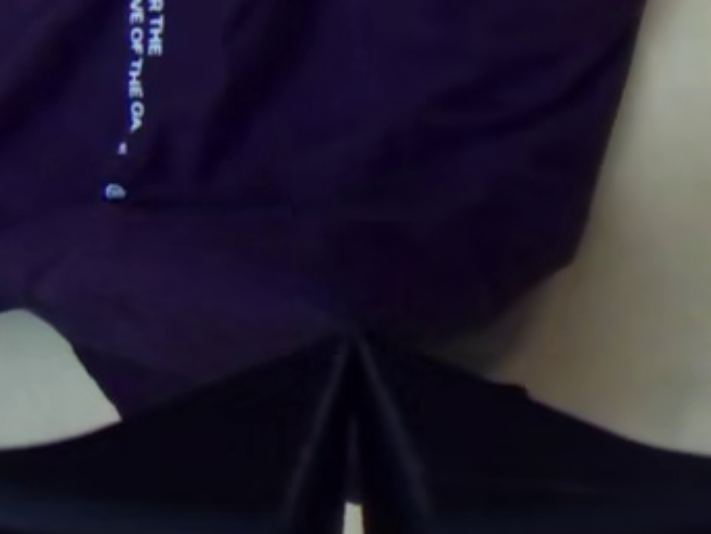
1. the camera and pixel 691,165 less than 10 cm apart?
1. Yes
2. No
2
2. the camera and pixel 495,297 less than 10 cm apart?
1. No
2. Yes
1
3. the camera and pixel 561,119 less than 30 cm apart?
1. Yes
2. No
1
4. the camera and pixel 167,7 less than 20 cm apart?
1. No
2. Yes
1
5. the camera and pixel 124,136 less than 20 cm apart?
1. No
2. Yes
1
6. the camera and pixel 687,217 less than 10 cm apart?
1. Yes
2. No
2
